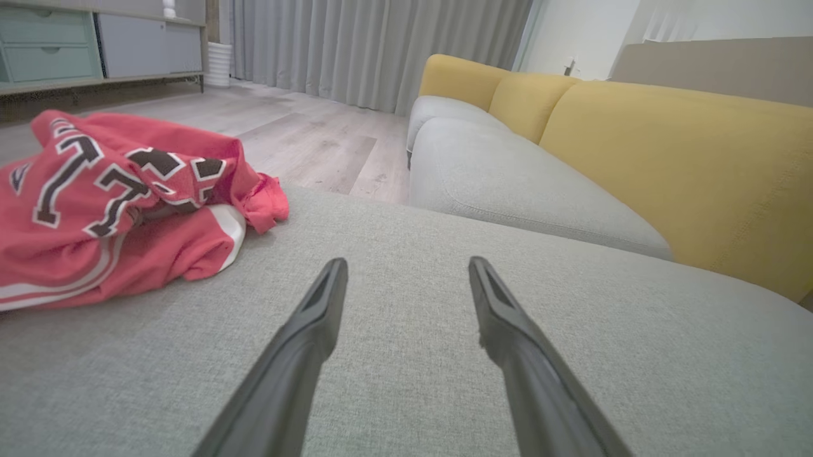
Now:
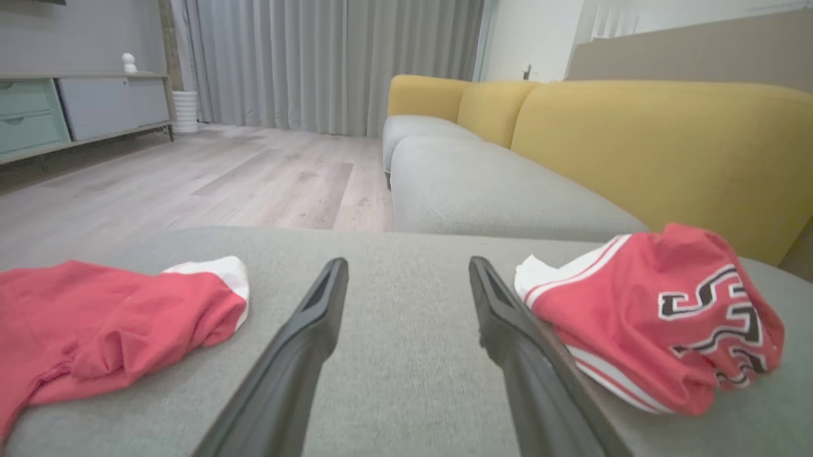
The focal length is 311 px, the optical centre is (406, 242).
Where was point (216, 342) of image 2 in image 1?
[199, 278]
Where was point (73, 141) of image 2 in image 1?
[106, 78]
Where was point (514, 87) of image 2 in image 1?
[553, 81]
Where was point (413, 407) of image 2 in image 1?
[386, 372]
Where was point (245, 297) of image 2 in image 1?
[235, 238]
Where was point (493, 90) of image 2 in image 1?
[531, 82]
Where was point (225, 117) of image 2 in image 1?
[257, 75]
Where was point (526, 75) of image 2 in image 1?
[567, 70]
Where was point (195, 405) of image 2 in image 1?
[167, 333]
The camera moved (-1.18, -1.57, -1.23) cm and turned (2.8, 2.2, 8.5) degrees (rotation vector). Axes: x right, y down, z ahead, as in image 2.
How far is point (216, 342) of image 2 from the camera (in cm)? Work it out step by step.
Same point in image 1: (199, 278)
Lens distortion: small
Without the rotation = (199, 278) rotated by (-2.8, -2.2, -8.5) degrees = (188, 327)
Parallax in x = 188 - 216 = -28 px
Pixels from centre = 188 - 406 = -218 px
Depth = (focal length * move right - pixels from centre * move ahead) / parallax = (311 * (-1.18) - (-218) * (-1.23)) / (-28) = (-366.98 - 268.14) / (-28) = -635.12 / (-28) = 22.7 cm
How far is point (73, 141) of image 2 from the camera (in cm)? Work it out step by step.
Same point in image 1: (106, 78)
Lens distortion: too large to triangulate
Depth by eye ≈ 156.5 cm
